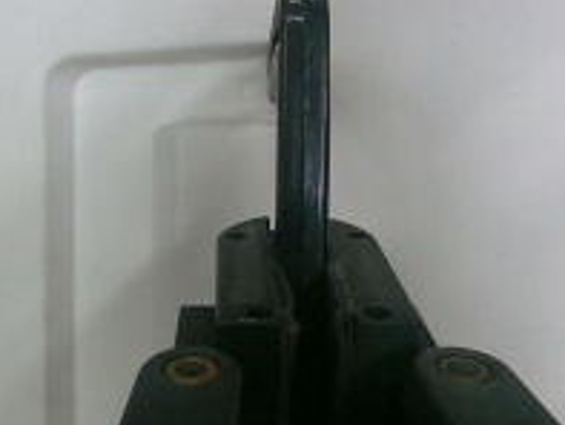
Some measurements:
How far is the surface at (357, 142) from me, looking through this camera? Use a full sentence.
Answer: The distance between the lens and the surface at (357, 142) is 16.6 centimetres.
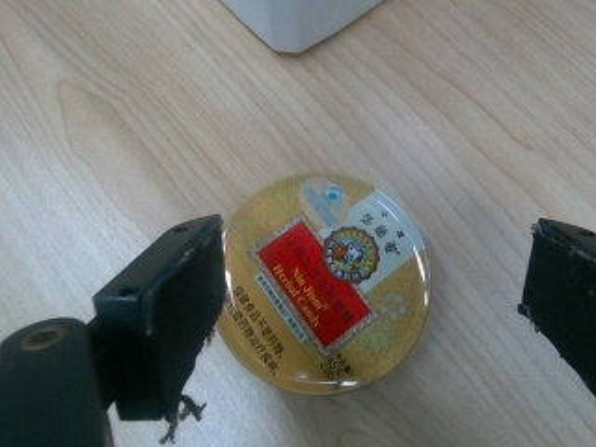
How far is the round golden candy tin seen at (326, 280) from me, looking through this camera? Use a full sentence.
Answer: The distance between the lens and the round golden candy tin seen at (326, 280) is 12.6 centimetres.
